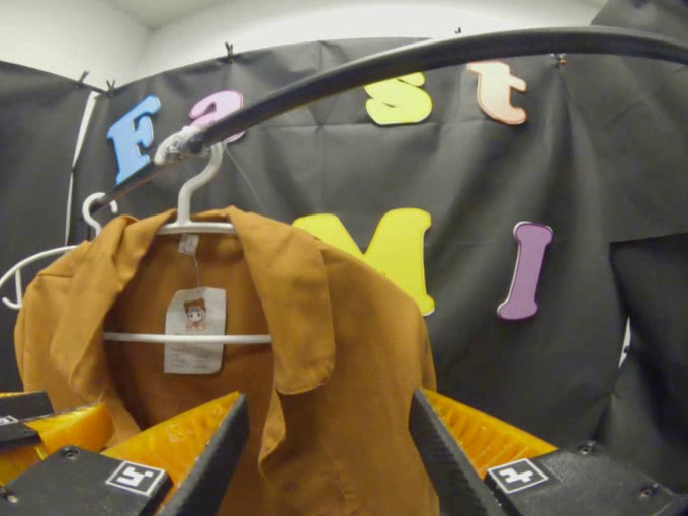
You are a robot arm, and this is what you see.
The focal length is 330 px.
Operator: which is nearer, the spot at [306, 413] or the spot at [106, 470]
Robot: The spot at [106, 470]
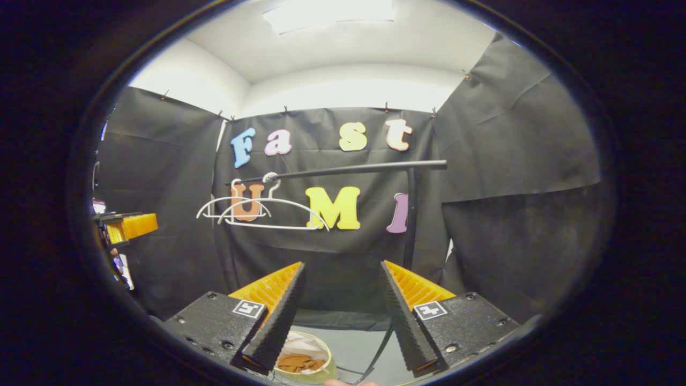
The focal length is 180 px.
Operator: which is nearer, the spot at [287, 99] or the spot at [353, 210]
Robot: The spot at [353, 210]
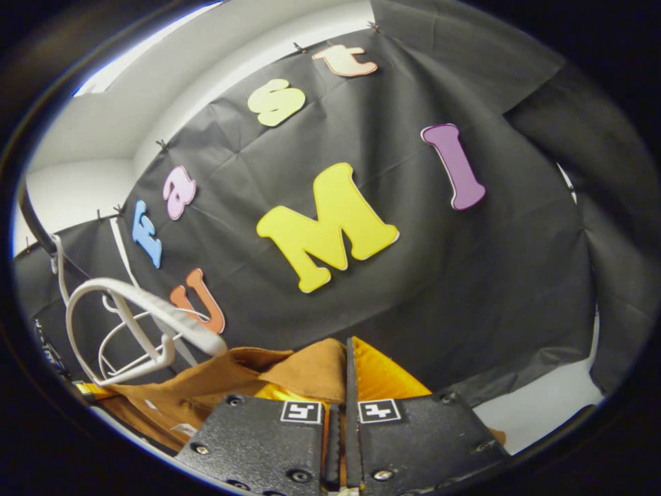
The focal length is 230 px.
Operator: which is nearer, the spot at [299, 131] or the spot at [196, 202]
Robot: The spot at [299, 131]
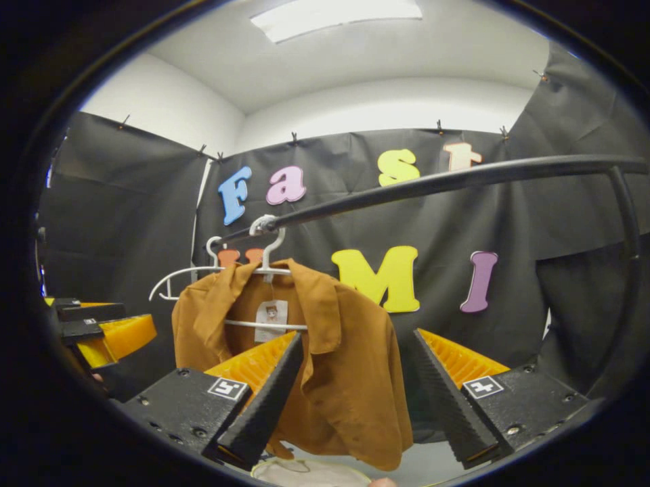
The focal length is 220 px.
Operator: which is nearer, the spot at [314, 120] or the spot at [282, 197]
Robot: The spot at [282, 197]
